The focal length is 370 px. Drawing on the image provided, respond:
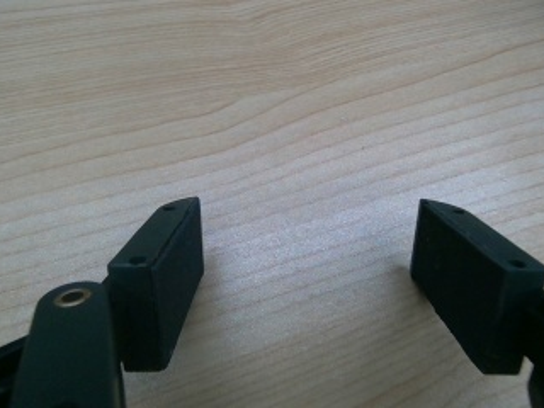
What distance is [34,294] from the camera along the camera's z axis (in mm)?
107

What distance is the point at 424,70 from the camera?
0.154 metres

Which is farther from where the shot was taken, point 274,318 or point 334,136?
point 334,136

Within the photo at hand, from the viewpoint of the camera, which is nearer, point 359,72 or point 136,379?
point 136,379

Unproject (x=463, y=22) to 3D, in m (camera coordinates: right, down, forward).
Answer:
(0.089, -0.084, 0.169)

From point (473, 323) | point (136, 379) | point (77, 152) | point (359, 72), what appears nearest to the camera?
point (473, 323)

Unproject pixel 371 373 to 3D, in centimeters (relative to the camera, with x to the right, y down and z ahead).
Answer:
(2.6, 4.5, 9.7)

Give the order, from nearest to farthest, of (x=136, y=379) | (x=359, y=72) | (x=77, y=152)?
(x=136, y=379), (x=77, y=152), (x=359, y=72)

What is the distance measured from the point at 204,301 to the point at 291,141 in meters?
0.064

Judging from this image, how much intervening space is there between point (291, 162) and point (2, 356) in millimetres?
95

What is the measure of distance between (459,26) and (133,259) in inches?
6.93

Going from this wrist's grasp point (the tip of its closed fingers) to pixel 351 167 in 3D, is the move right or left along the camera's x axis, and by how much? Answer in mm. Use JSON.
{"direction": "right", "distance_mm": 18}

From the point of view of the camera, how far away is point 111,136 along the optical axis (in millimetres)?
136

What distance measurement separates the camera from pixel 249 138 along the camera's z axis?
0.444ft

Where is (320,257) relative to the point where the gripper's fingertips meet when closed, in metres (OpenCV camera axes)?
(0.005, 0.009, 0.000)

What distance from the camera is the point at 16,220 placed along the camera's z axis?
4.68 inches

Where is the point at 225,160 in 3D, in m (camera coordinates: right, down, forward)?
(-0.016, -0.015, 0.131)

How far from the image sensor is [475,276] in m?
0.068

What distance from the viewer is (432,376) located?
3.82 inches

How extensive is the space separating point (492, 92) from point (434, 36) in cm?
3.8

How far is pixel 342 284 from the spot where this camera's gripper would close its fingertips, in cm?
2.0

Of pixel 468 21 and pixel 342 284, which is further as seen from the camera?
pixel 468 21

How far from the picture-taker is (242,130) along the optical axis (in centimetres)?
13.7

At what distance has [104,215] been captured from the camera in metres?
0.120

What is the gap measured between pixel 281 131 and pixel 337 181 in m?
0.029

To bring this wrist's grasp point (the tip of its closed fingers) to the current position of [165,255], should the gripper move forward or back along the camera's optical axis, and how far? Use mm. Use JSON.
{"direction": "back", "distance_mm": 43}

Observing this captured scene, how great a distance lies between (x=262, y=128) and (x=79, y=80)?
79mm
